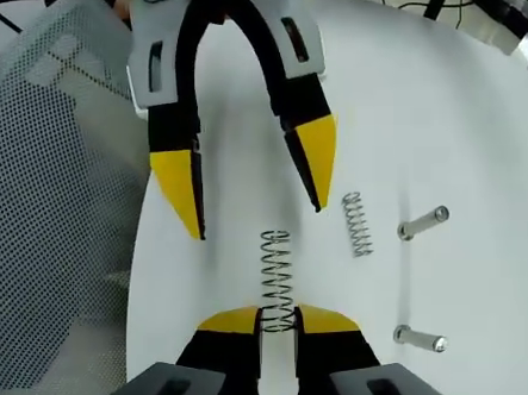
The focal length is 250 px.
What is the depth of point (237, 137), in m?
0.23
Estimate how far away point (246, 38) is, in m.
0.29
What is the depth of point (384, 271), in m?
0.19
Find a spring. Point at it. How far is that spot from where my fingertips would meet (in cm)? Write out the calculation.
Where the fingertips would meet: pixel (277, 314), depth: about 12.5 cm
Spring: pixel (351, 201), depth: about 20.5 cm
Forward = object depth - fingertip depth = 20.5 - 12.5 = 8.0 cm
Right of the fingertips: about 6.4 cm
Down from the fingertips: about -5.9 cm
Total distance = sqrt(forward^2 + right^2 + down^2) = sqrt(8.0^2 + 6.4^2 + (-5.9)^2) = 11.8 cm
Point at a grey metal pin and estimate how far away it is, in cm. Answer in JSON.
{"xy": [409, 229], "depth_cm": 18.4}
